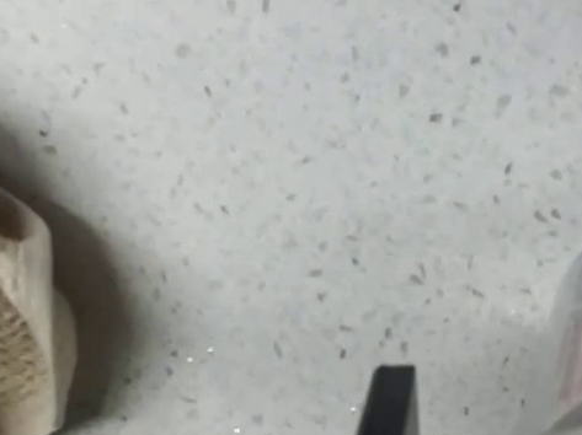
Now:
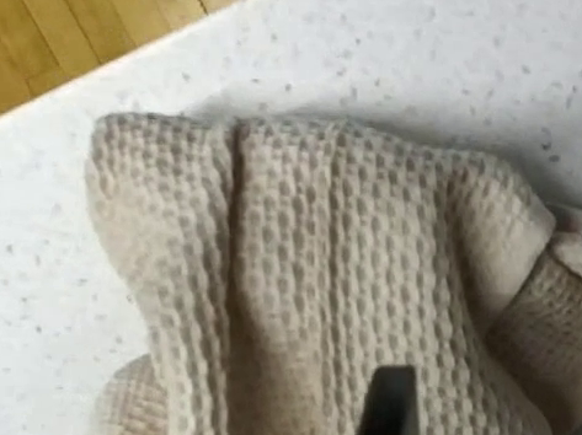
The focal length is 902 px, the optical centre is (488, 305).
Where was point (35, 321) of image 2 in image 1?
out of view
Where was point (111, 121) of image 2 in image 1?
out of view
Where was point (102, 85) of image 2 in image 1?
out of view
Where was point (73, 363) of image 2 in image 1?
out of view
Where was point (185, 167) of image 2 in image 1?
out of view
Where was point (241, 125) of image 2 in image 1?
out of view
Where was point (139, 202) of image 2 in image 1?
out of view
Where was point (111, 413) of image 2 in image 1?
out of view
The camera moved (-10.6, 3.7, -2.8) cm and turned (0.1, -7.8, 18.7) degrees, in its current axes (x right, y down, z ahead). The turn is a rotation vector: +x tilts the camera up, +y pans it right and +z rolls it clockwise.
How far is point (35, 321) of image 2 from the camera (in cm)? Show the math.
In image 1: out of view, so can't triangulate
Depth by eye: about 32.4 cm
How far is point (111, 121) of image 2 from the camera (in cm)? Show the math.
In image 1: out of view, so can't triangulate
Depth by eye: about 24.8 cm
